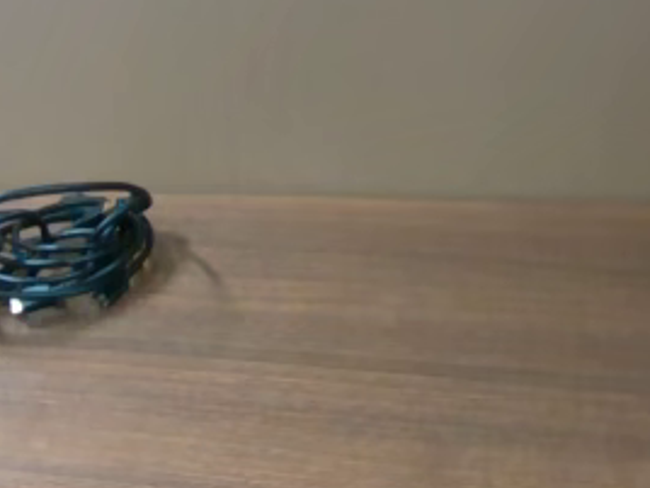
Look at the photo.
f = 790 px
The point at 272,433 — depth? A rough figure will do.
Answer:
Around 0.39 m.
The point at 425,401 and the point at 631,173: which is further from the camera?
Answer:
The point at 631,173.
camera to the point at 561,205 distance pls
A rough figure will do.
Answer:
Estimated at 0.60 m.
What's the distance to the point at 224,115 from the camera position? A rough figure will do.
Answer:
About 0.64 m.
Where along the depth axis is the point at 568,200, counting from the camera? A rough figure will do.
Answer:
0.61 m, roughly.
